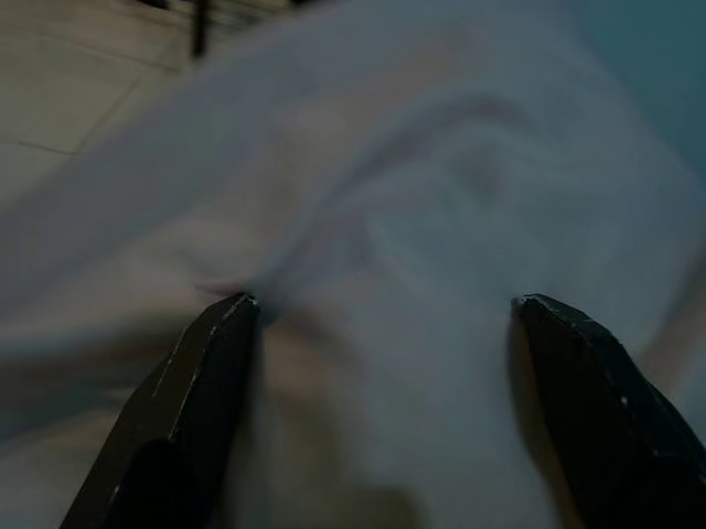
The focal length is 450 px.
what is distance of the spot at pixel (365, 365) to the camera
Roughly 3.5 inches

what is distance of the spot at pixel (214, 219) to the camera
Roughly 4.4 inches

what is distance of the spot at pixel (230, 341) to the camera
Roughly 3.5 inches

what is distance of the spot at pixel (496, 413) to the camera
Roughly 3.6 inches

